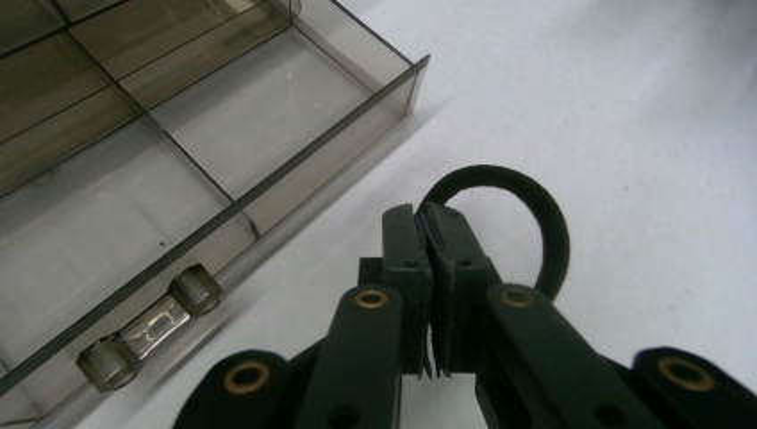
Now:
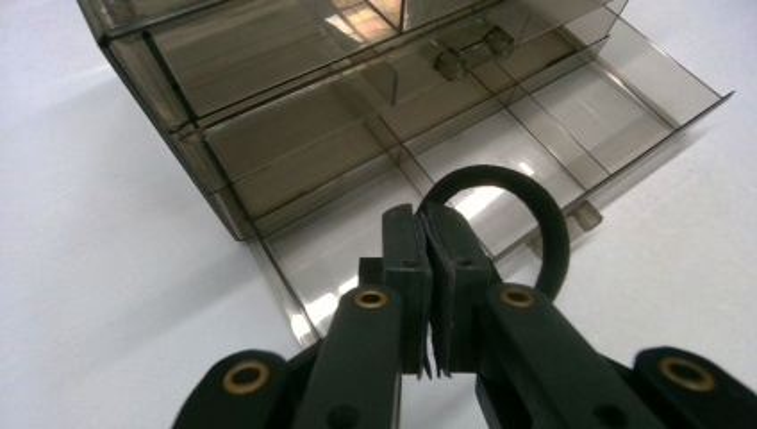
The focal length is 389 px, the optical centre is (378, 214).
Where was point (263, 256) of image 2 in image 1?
out of view
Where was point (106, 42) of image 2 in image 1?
moved
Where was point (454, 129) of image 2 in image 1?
[44, 165]
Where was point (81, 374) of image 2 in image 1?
out of view
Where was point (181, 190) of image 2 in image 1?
out of view
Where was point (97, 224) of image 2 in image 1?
out of view
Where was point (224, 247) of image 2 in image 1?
out of view
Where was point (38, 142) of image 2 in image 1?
out of view
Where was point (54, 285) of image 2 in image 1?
out of view
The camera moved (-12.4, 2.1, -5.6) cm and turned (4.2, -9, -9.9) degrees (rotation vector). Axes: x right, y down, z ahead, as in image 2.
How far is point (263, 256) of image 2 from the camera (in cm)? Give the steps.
In image 1: out of view, so can't triangulate
Estimated depth: about 16.8 cm
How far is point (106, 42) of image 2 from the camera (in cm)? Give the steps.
In image 1: it moved, so can't triangulate
Estimated depth: about 8.0 cm
